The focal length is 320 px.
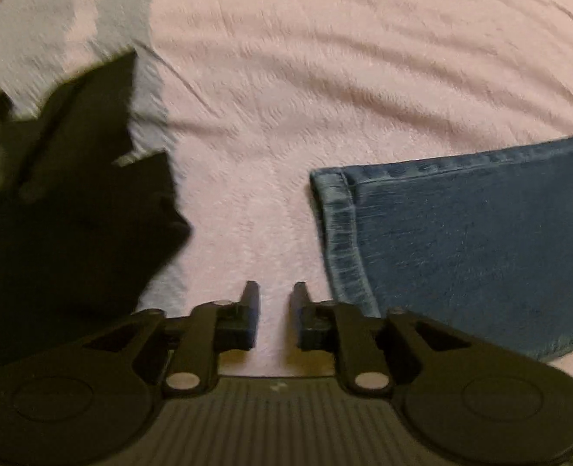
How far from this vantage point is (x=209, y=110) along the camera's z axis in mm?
161

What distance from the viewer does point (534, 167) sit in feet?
0.568

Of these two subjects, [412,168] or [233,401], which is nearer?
[233,401]

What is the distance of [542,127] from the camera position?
185 mm

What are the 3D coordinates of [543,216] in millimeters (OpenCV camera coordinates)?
(172, -10, 165)

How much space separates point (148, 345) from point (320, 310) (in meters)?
0.058

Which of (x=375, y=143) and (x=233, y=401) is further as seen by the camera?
(x=375, y=143)

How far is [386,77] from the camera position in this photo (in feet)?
0.589

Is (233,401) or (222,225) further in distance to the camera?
(222,225)

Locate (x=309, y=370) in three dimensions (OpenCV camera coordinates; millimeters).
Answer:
(11, 63, 139)

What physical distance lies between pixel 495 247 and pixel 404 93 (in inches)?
4.23

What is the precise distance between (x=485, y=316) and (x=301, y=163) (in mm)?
129

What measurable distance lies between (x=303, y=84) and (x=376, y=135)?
0.050m

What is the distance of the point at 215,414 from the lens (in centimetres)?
5.4

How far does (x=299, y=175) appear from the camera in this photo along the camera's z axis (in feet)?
0.518

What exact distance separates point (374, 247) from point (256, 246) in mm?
56

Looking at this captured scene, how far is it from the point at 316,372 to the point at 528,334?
13.1 cm

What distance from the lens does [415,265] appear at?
0.151m

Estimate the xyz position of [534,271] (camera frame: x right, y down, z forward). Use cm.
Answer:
(15.3, 2.4, 15.4)

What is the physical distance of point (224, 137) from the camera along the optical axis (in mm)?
160

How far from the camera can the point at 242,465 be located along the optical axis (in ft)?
0.138
